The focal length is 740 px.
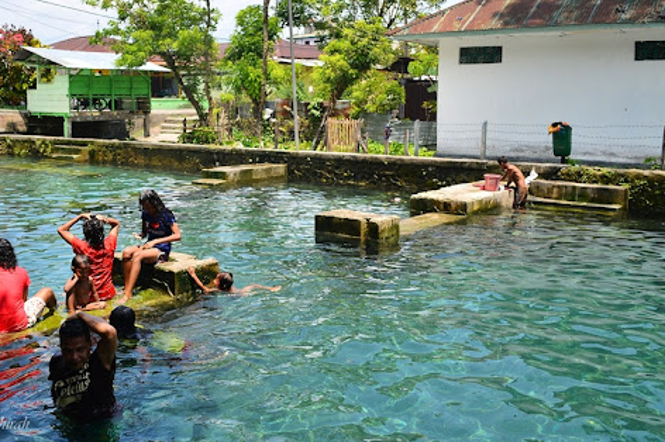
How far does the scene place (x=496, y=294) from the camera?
10323mm

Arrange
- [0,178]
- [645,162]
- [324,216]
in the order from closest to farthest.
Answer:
1. [324,216]
2. [645,162]
3. [0,178]

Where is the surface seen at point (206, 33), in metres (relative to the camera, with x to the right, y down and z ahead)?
(-5.11, -7.62, 29.53)

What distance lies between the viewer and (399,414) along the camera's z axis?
6.63m

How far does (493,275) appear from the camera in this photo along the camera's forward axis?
1134cm

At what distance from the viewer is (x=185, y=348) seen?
7875 millimetres

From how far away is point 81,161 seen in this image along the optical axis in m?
28.7

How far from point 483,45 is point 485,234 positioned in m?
9.80

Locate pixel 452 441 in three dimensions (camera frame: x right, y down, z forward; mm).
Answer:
(998, 1832, 6179)

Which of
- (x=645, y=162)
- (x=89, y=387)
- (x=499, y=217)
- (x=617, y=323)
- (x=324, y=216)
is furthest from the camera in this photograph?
(x=645, y=162)

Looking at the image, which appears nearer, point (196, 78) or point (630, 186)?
point (630, 186)

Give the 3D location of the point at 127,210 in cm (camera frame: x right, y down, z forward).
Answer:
(-496, -26, 1757)

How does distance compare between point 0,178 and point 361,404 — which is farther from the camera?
point 0,178

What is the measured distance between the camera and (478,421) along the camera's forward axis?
6521 millimetres

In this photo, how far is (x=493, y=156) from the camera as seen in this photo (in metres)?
22.5

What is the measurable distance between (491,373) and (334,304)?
8.85 ft

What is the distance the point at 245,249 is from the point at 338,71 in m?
16.3

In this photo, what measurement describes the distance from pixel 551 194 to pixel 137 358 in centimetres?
1280

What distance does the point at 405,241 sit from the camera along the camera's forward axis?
13.8m

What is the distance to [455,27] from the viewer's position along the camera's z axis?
21.9 m

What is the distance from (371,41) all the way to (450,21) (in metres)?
5.92

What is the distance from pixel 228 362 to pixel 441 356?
7.48 ft
